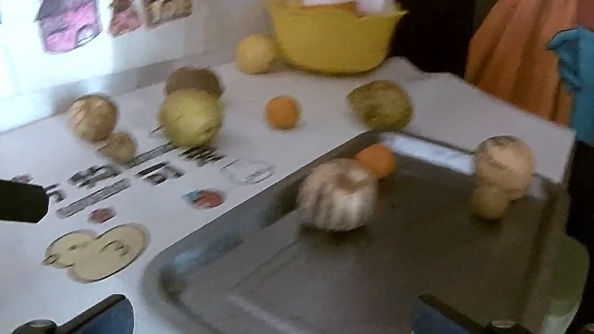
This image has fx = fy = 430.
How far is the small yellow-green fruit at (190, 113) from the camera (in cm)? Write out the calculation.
Actual size ≈ 5.3 cm
Endpoints: (190, 89), (190, 147)
Apparent size = 147 − 89 = 58 px
Depth = focal length × actual size / apparent size = 430 × 5.3 / 58 = 39.3 cm
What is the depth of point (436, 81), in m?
0.596
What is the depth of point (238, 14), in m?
0.609
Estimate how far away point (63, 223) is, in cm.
28.9
